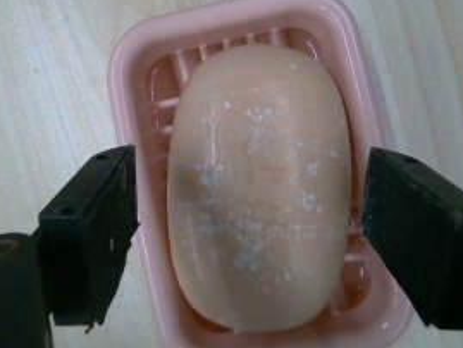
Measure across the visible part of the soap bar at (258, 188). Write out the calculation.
True span ≈ 5.7 cm
Edge pixels: (167, 188), (350, 188)
Span in pixels = 350 - 167 = 183 px
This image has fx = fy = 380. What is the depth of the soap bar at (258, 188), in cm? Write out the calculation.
Depth = focal length * true span / span in pixels = 380 * 5.7 / 183 = 11.8 cm
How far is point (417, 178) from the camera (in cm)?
7.6
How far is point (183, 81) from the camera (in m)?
0.131
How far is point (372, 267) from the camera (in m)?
0.129
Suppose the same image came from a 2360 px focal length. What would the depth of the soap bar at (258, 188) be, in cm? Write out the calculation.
Depth = focal length * true span / span in pixels = 2360 * 5.7 / 183 = 73.5 cm
